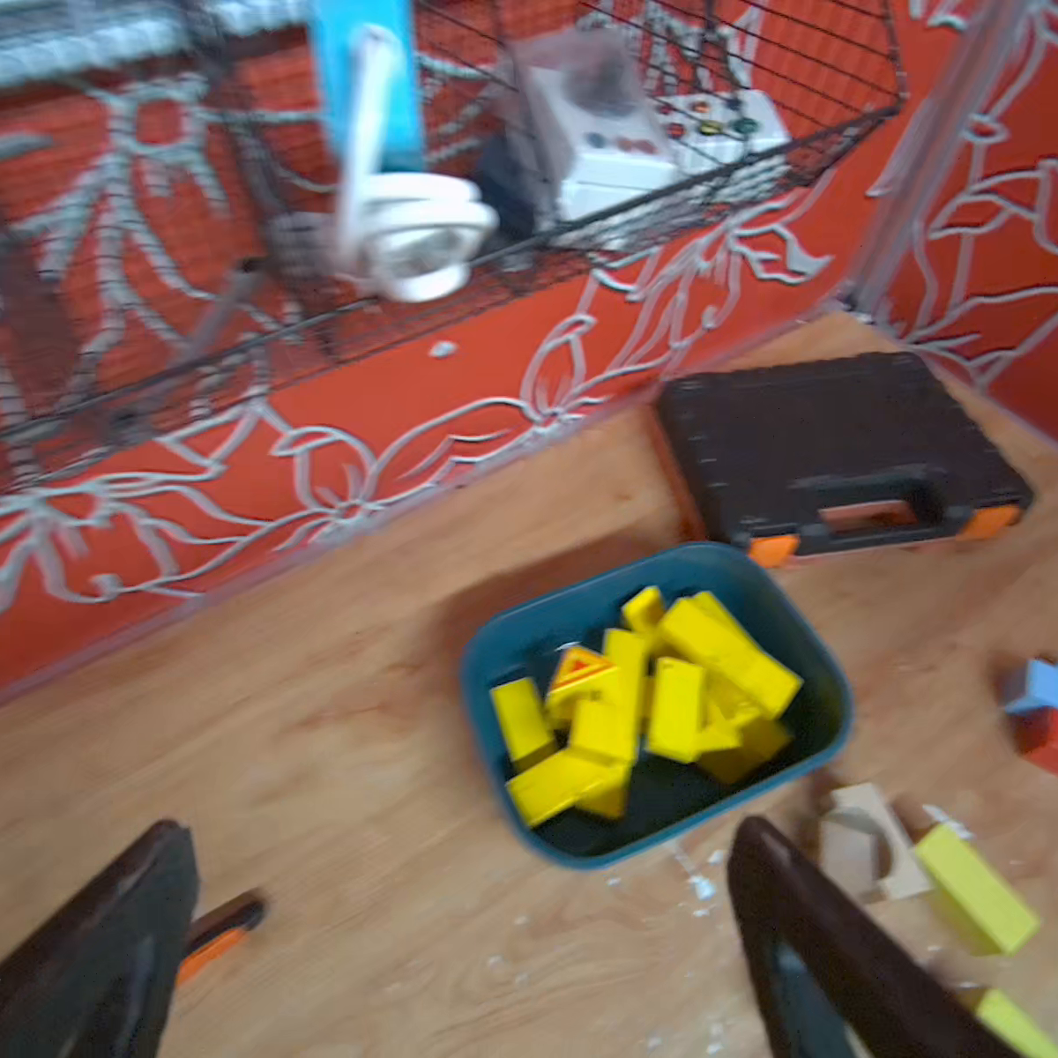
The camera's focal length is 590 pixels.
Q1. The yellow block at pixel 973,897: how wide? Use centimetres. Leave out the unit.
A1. 3.9

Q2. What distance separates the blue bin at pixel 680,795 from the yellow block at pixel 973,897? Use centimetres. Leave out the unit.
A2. 16.4

